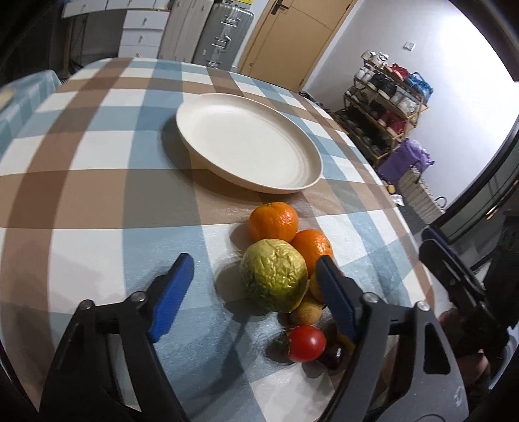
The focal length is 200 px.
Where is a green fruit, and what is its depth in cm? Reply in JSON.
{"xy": [274, 274], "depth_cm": 13.0}
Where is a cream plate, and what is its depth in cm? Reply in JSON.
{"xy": [244, 141], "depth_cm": 29.4}
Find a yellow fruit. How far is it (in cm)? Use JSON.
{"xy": [307, 314], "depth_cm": 14.4}
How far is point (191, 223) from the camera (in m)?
0.181
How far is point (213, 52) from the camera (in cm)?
144.6
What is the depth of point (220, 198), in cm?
21.4
